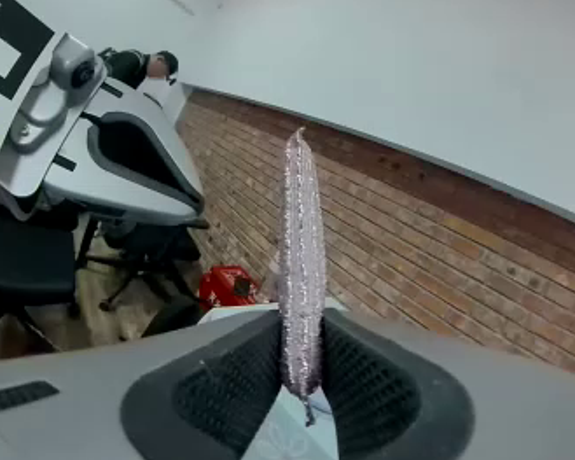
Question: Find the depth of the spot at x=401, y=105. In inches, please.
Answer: 35.4 in

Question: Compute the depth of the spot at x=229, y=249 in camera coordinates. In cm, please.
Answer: 163.2 cm

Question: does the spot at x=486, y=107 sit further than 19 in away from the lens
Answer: yes

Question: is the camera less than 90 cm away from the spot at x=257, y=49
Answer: no

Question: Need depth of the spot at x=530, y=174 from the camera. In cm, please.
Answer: 60.7 cm

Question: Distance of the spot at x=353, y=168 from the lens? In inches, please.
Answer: 45.9 in

